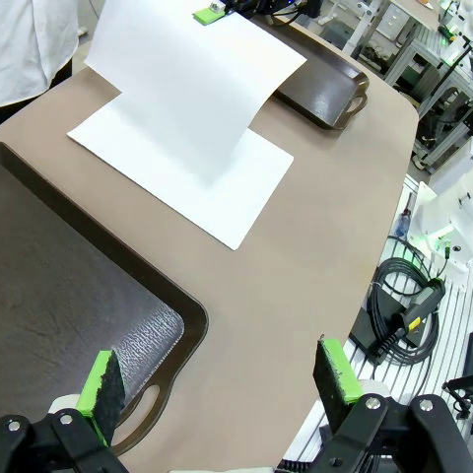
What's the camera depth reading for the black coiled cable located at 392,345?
Approximately 59.5cm.
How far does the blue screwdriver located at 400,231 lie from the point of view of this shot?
Maybe 76.2cm.
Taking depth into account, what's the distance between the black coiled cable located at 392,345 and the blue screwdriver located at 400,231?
I get 30.2cm.
